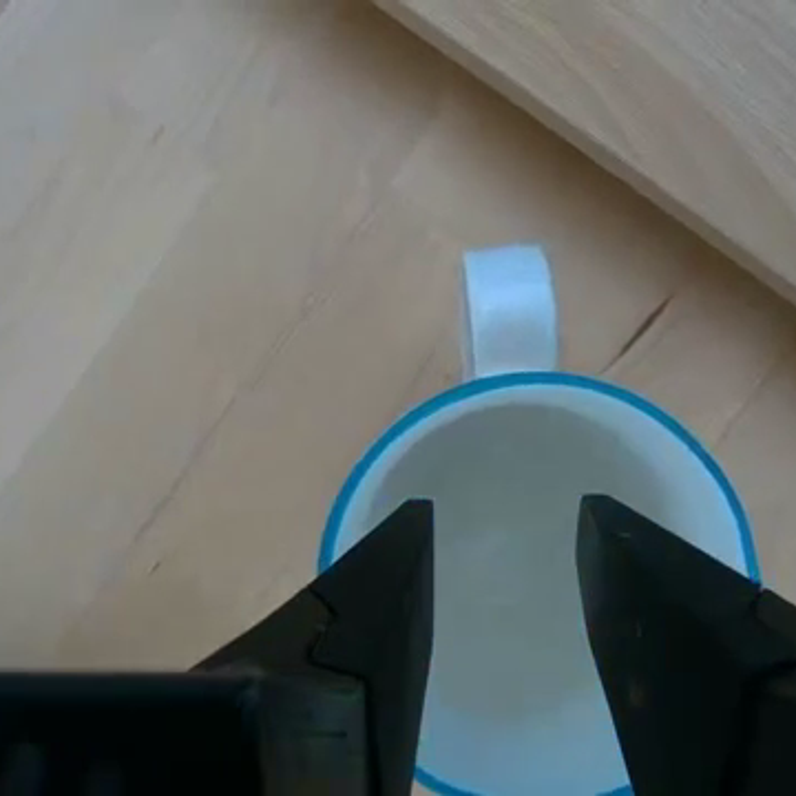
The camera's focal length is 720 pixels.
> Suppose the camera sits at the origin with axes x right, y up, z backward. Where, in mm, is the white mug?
(21, -6, -137)
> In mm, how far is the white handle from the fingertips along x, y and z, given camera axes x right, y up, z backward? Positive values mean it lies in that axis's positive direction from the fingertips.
(8, 32, -35)
